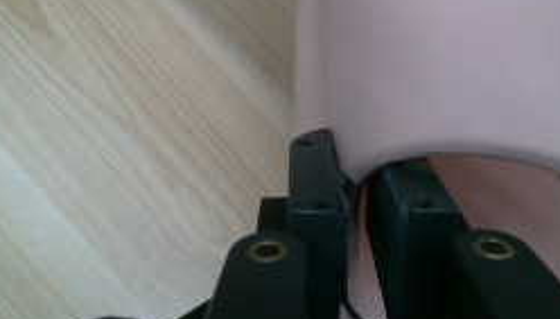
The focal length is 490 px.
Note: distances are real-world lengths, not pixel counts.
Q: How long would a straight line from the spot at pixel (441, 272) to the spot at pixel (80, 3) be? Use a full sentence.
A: The distance from the spot at pixel (441, 272) to the spot at pixel (80, 3) is 17.0cm.
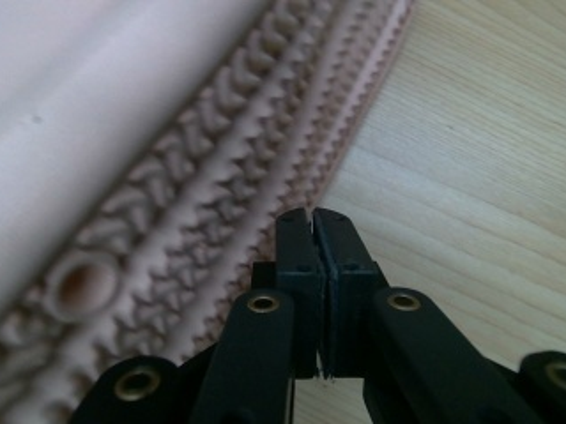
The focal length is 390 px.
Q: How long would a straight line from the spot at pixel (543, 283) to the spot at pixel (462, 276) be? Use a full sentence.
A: The distance from the spot at pixel (543, 283) to the spot at pixel (462, 276) is 3.1cm.
